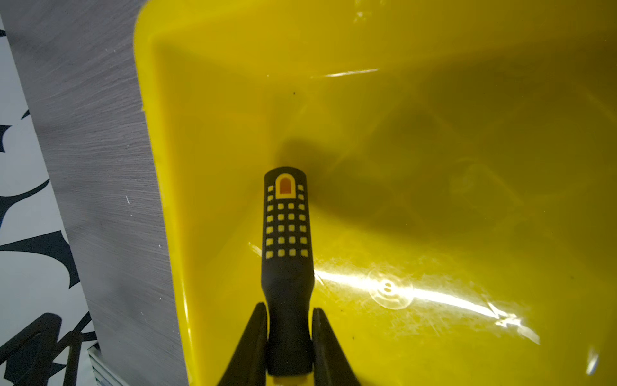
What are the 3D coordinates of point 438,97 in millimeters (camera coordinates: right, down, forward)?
(62, -40, 95)

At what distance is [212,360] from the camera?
107mm

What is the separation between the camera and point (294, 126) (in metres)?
0.128

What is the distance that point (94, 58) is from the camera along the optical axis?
22.1cm

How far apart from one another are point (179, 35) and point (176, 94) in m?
0.019

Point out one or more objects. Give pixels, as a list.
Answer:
- screwdriver (288, 234)

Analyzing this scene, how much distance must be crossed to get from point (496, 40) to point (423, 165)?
5.0cm

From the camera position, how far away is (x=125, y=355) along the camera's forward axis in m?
0.388

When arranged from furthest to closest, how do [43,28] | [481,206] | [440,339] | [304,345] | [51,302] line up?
[51,302], [43,28], [440,339], [481,206], [304,345]

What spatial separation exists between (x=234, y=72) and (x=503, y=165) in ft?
0.408

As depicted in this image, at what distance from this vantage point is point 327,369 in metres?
0.060

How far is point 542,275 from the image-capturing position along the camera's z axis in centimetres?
9.2

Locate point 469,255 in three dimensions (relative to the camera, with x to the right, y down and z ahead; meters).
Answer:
(0.082, 0.028, 0.103)

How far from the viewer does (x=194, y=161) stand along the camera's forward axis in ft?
0.308

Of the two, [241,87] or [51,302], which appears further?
[51,302]

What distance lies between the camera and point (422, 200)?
0.353 ft

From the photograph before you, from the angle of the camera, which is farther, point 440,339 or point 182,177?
point 440,339

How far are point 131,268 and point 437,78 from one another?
1.238 ft
